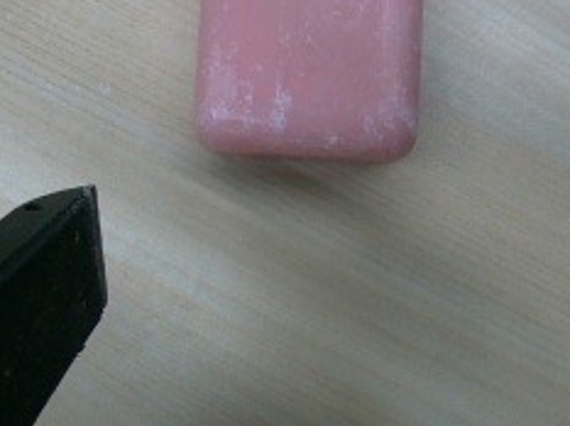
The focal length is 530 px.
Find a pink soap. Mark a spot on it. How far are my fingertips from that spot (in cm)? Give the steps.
Where the fingertips would meet: at (344, 204), depth ≈ 11.2 cm
Pink soap: at (311, 15), depth ≈ 11.9 cm
Forward = object depth − fingertip depth = 11.9 − 11.2 = 0.7 cm
Right of the fingertips ≈ -0.7 cm
Down from the fingertips ≈ -4.2 cm
Total distance = √(forward² + right² + down²) = √(0.7² + (-0.7)² + (-4.2)²) = 4.3 cm
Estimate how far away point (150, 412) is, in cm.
14.9
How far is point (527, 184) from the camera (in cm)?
15.0
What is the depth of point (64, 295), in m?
0.080
